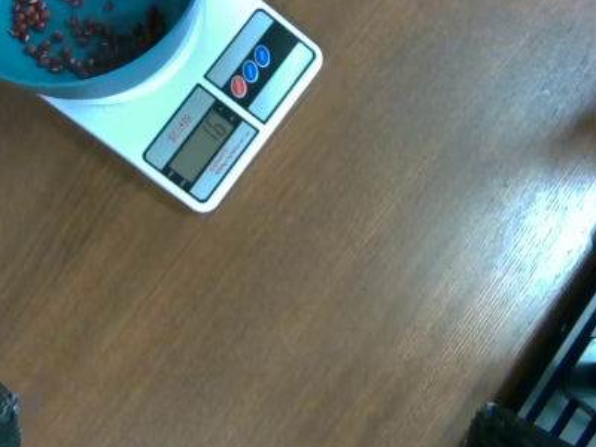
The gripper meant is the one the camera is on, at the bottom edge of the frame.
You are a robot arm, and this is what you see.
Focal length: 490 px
Projected onto the approach axis, the distance from the fingertips to the scale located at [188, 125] comes to 0.279 m.
Centering the tool tip on the scale calls for a sideways translation of 0.045 m left.
